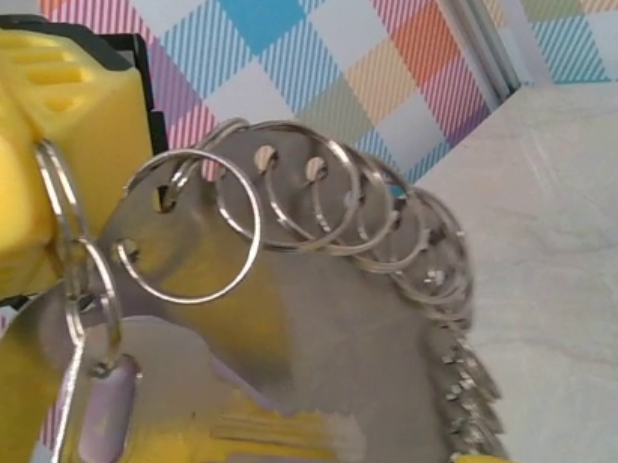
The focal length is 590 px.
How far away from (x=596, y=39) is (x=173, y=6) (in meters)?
0.501

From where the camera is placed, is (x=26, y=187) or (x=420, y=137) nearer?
(x=26, y=187)

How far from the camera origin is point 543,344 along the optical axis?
0.472 m

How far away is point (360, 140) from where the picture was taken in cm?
83.3

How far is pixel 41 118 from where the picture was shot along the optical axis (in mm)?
85

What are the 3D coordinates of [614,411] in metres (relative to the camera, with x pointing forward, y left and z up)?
(0.396, -0.203, -0.120)

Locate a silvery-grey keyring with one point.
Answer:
[251, 251]

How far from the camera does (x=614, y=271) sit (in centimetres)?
49.2

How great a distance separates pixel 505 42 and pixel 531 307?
0.483 meters

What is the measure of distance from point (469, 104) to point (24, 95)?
875 millimetres

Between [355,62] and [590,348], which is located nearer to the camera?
[590,348]

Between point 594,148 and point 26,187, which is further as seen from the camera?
point 594,148

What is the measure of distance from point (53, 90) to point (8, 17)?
0.061m

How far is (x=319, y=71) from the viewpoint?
30.97 inches

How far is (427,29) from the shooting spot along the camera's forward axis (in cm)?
84.6

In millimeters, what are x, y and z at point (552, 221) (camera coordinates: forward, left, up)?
(584, -235, 9)

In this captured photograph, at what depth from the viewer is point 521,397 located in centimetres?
44.5

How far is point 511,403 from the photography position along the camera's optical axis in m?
0.444

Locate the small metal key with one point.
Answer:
(211,447)
